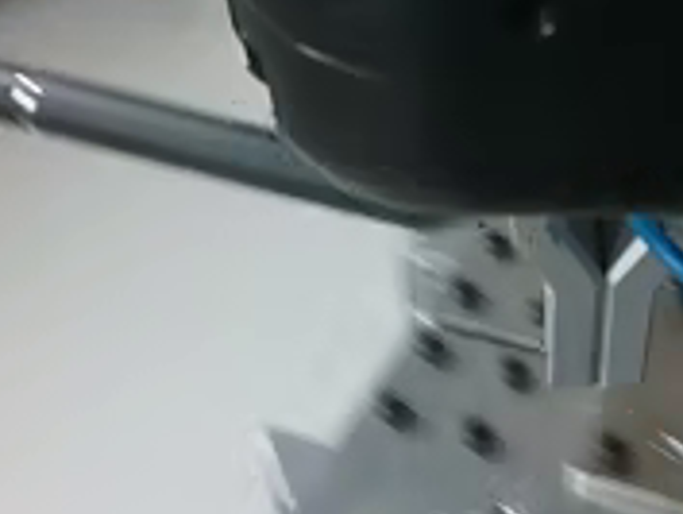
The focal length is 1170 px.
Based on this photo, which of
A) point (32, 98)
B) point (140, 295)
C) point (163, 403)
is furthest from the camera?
point (140, 295)

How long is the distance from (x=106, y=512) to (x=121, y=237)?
466 mm

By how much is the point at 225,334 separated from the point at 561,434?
115.2cm

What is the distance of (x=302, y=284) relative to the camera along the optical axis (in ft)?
5.07

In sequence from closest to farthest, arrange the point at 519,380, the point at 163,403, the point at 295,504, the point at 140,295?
the point at 295,504, the point at 519,380, the point at 163,403, the point at 140,295

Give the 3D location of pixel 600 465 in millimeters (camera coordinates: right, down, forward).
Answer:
(77, 63, 344)

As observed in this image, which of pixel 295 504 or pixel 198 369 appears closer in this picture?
pixel 295 504

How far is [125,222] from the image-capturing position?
1685 mm

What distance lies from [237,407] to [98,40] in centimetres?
90.2

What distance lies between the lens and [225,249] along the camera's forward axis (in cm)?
161.2

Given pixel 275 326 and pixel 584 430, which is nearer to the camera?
pixel 584 430

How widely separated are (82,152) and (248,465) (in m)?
0.69

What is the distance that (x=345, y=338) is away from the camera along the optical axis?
1459 mm

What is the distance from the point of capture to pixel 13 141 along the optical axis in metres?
1.87

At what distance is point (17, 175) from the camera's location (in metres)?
1.79

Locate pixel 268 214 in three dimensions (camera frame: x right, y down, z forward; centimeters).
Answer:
(-10.0, -5.9, 165.9)

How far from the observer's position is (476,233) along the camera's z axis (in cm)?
44.4

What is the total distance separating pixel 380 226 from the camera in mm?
1611

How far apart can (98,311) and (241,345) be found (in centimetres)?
20.4

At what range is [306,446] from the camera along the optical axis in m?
0.39

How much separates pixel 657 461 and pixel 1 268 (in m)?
1.40

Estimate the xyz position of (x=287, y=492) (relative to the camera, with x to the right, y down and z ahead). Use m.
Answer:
(-0.017, 0.074, 0.371)

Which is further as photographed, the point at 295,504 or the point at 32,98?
the point at 32,98
